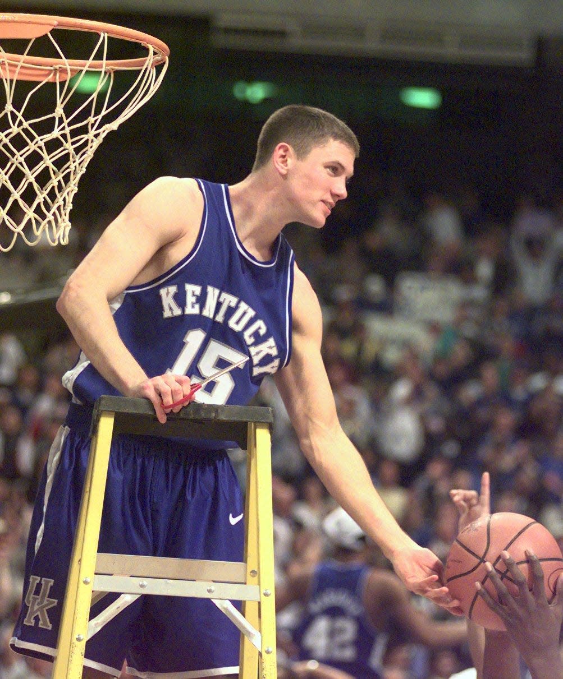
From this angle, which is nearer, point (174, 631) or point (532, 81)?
point (174, 631)

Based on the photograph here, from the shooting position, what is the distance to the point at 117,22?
1019 inches

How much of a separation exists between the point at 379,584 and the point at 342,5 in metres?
14.2

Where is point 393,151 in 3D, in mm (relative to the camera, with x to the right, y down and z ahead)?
(1590, -2672, 31344)

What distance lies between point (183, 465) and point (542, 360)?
17.8 meters

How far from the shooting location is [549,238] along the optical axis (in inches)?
1117

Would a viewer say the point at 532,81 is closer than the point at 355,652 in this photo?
No

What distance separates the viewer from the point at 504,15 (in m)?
27.0

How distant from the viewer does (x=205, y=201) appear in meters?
7.13

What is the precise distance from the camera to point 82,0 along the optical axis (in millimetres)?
25594

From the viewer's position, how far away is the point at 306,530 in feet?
58.3

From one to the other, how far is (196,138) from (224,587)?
24.1 m

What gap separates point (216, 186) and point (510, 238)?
855 inches

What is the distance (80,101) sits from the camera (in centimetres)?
2550

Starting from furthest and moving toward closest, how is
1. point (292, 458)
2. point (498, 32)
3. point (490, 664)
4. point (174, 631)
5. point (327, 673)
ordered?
point (498, 32)
point (292, 458)
point (327, 673)
point (174, 631)
point (490, 664)

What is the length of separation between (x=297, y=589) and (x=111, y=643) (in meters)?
6.96

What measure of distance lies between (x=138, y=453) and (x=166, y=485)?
14 cm

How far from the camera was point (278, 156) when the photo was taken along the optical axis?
7.22 metres

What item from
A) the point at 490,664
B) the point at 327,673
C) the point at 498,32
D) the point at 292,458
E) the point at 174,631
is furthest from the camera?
the point at 498,32

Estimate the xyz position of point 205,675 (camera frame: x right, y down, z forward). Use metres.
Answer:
(-0.24, 1.06, 6.99)

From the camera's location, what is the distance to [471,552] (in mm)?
6371

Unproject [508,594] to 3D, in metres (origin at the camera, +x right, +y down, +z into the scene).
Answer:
(0.56, 0.63, 5.43)
